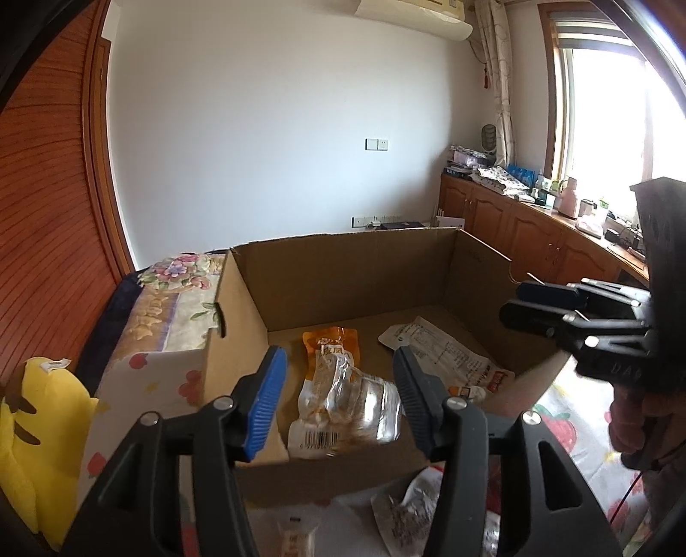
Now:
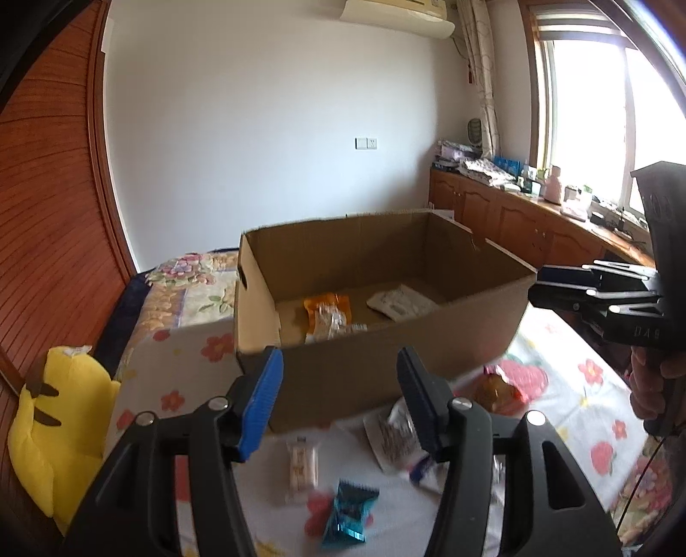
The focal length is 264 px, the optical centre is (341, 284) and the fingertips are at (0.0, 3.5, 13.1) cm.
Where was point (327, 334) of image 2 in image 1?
[330, 383]
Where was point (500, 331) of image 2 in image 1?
[534, 382]
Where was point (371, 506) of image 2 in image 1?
out of view
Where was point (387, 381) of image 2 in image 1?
[402, 454]
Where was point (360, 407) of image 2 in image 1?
[368, 482]
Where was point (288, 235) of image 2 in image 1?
[285, 253]
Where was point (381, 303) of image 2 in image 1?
[396, 341]
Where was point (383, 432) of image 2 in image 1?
[394, 515]
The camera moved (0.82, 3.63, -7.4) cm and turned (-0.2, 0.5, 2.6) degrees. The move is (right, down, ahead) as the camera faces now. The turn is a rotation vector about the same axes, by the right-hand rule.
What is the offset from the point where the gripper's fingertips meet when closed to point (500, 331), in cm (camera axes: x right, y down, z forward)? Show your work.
Same point in image 1: (534, 382)
Lens distortion: too large to triangulate
Depth by eye ≈ 25.1 cm
Right of the camera ≈ 17.7 cm
Down from the camera ≈ 5.3 cm
From the fingertips = (right, down, depth) − fingertips = (17.7, 5.3, 25.1) − (0.0, 3.5, 13.1) = (17.7, 1.8, 12.0) cm
Between the fingers? no
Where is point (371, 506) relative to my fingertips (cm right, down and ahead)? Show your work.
Same point in image 1: out of view, so can't triangulate
Depth by eye ≈ 15.4 cm
Right of the camera ≈ 2.4 cm
Down from the camera ≈ 17.8 cm
From the fingertips = (right, down, depth) − fingertips = (2.4, 17.8, 15.4) − (0.0, 3.5, 13.1) = (2.4, 14.3, 2.3) cm
Between the fingers? no
